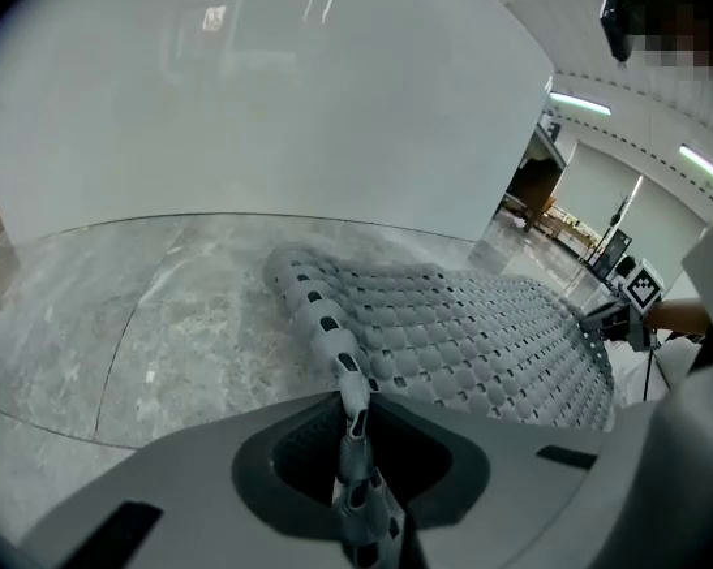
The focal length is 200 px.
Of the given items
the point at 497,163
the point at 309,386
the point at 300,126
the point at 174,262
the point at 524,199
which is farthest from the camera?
the point at 524,199

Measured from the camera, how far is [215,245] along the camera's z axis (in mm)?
234

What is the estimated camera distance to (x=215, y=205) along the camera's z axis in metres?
0.30

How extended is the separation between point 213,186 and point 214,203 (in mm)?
30

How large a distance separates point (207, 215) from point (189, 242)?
9.8 cm

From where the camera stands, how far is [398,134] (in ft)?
1.05

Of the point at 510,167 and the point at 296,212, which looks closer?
the point at 296,212

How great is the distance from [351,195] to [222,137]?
24.9 cm

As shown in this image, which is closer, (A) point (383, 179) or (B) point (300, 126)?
(B) point (300, 126)

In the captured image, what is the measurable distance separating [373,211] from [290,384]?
366 mm

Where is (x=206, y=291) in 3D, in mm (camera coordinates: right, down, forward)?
(-154, 5, 174)

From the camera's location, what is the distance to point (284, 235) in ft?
0.96

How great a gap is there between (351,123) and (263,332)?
352mm

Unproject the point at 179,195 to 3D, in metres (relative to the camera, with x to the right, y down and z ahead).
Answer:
(-0.308, -0.161, 0.261)

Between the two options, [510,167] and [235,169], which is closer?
[235,169]

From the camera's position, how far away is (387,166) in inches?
13.99

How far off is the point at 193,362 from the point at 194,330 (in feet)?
0.10

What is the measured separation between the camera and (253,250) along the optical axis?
0.799 feet

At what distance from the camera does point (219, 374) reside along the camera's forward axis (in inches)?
4.74

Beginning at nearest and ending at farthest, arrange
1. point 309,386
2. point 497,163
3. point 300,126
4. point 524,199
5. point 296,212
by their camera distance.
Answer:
point 309,386, point 300,126, point 296,212, point 497,163, point 524,199

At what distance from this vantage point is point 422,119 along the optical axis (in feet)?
1.01

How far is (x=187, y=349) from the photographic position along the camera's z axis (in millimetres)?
124

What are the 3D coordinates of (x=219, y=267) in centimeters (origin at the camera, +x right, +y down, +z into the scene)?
(-16.0, -2.2, 20.4)
